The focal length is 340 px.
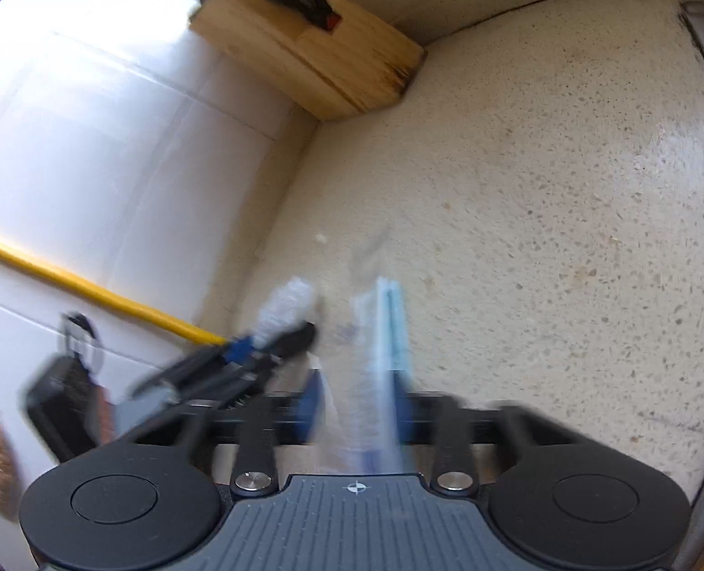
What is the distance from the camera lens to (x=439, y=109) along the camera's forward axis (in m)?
0.218

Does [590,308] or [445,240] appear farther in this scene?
[445,240]

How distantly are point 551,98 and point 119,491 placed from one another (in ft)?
0.764

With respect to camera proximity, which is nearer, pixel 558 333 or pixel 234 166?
pixel 558 333

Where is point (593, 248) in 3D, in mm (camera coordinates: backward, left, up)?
(-113, -98, 17)

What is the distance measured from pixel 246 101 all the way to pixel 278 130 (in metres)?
0.055

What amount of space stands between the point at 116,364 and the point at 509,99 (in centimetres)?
43.1

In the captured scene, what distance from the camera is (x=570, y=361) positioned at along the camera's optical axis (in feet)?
0.355

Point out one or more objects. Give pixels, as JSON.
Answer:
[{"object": "wad", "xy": [289, 306]}]

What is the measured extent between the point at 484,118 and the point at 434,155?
0.042m

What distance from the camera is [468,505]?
0.048 m

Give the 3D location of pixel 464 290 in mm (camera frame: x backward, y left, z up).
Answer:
(-160, -55, -2)

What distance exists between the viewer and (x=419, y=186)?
8.27 inches

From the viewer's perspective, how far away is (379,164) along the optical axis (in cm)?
25.7

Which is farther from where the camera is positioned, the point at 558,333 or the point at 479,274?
the point at 479,274

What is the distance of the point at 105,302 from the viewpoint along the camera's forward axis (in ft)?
0.973

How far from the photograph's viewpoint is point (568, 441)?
0.063 m

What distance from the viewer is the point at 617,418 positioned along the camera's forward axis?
0.280 ft
